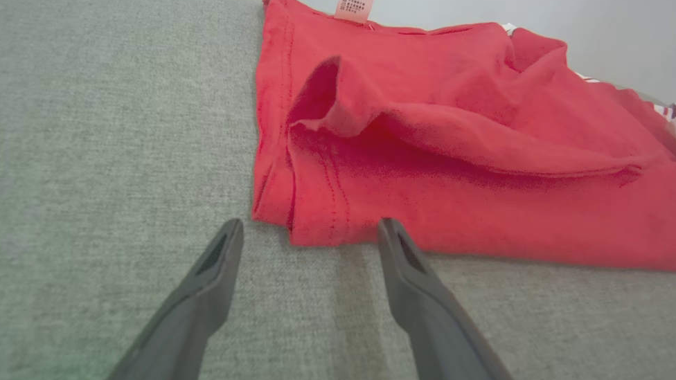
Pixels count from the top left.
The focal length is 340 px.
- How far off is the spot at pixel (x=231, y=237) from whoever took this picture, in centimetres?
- 9.2 cm
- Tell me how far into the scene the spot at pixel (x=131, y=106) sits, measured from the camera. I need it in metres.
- 0.131 m
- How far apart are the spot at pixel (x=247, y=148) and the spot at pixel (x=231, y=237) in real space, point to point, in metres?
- 0.053 m
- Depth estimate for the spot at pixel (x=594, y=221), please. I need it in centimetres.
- 17.0 cm
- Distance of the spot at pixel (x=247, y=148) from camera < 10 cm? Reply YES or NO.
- NO
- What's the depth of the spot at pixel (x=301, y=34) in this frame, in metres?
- 0.214 m
